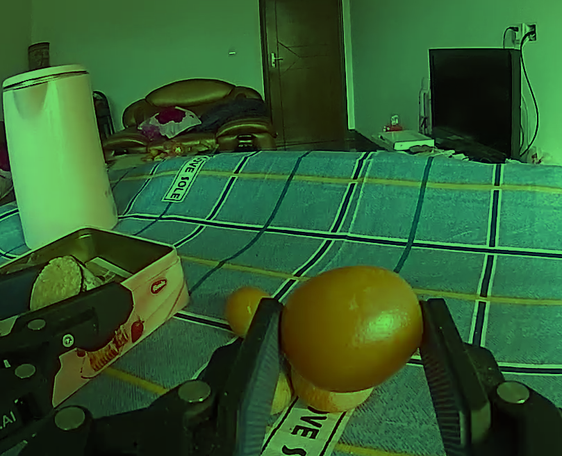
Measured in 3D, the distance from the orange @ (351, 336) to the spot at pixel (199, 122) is 3.71 metres.
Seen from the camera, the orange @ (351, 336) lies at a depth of 0.10 metres.
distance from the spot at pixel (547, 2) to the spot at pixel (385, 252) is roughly 1.52 metres
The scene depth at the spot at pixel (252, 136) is 3.47 metres.
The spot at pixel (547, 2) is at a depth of 1.23 metres.
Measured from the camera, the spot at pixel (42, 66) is 3.92 metres away.
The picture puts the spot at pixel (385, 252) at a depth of 0.39 metres.
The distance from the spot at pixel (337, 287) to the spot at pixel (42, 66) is 4.97 metres.
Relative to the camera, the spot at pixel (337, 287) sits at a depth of 0.11 metres.
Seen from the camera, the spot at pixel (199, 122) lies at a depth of 3.62 metres.
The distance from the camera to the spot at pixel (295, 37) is 4.25 metres.
